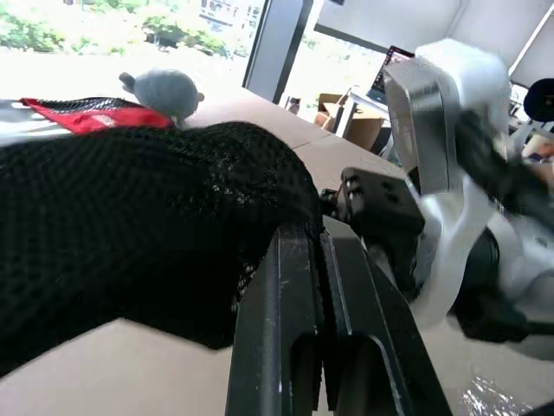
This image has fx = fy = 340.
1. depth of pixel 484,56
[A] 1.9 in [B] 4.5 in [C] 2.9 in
B
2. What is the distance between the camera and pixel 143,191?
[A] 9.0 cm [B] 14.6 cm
A
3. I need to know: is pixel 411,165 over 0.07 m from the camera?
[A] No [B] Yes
B
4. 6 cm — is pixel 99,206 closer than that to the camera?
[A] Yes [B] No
B
